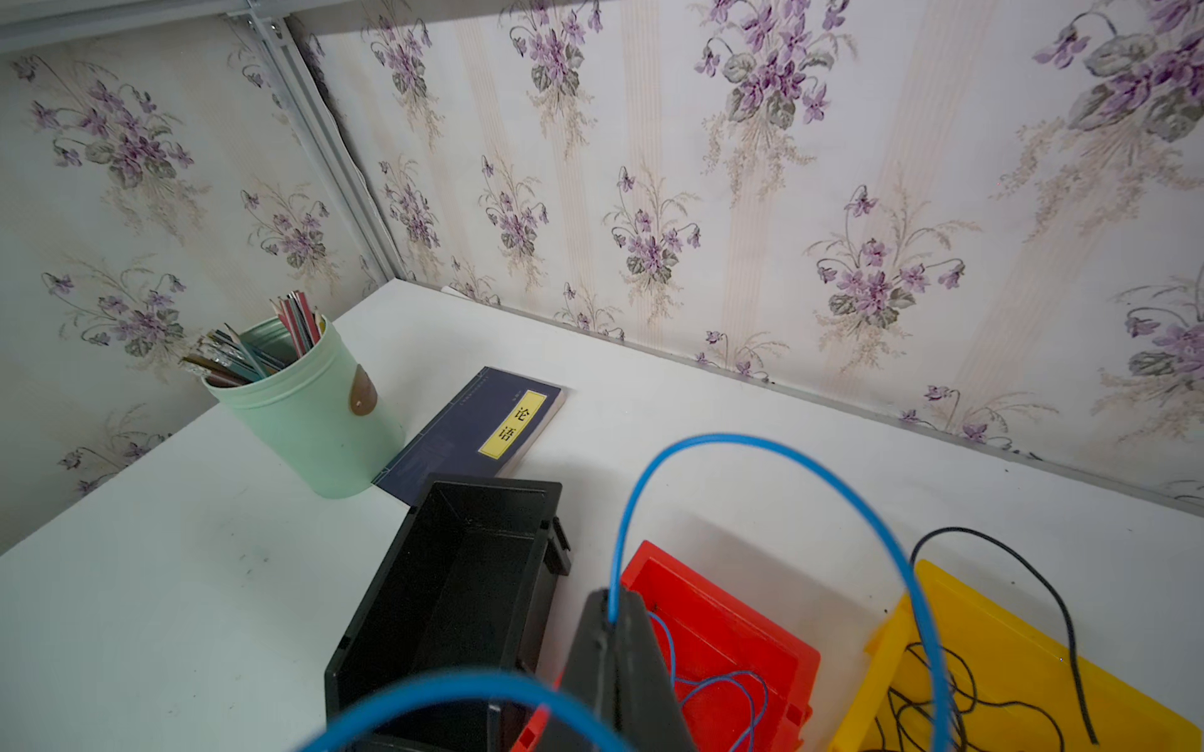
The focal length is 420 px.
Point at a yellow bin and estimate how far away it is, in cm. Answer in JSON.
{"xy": [1018, 662], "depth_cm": 23.5}
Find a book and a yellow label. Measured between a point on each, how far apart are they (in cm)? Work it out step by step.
Book: at (478, 437), depth ~ 47.0 cm
Yellow label: at (516, 421), depth ~ 47.9 cm
Gap across the image ~ 4.3 cm
Depth gap = 47.9 - 47.0 = 0.9 cm
Distance = sqrt(gap across the image**2 + depth gap**2) = sqrt(4.3**2 + 0.9**2) = 4.4 cm
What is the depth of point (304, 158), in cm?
64.7
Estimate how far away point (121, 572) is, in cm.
42.2
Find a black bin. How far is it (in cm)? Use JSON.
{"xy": [458, 599], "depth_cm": 35.6}
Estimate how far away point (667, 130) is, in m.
0.416
